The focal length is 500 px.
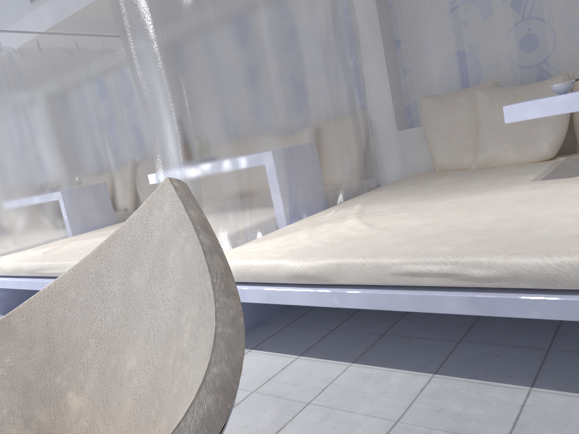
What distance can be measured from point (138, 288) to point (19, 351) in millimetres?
335

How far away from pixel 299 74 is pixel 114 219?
7.63 feet

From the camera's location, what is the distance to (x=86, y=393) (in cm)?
100

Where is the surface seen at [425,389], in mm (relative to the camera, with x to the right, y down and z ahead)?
(397, 504, 1474)

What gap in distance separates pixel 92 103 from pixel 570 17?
3.52 m

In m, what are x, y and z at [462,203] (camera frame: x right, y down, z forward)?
(0.69, -0.05, 2.02)

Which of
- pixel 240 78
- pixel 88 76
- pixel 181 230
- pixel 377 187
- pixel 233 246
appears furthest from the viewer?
pixel 88 76

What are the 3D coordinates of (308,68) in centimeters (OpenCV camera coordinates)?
(11, -82, 279)

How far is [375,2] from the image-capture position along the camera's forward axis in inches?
132

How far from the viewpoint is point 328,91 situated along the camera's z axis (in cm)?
302

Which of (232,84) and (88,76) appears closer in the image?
(232,84)

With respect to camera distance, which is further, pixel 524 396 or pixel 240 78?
pixel 240 78

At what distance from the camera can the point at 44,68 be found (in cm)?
389

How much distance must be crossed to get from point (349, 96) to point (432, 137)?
0.60 metres

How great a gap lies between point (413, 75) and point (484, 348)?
7.78ft

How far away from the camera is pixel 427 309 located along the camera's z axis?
1395 mm

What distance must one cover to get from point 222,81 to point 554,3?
6.75ft

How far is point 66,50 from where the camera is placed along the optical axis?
13.3ft

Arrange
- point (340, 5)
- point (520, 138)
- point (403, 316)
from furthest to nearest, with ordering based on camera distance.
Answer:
point (340, 5) → point (520, 138) → point (403, 316)

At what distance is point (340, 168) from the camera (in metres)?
3.08

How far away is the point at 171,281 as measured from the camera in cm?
92

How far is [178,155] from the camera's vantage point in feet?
6.69

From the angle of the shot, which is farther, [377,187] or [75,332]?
[377,187]
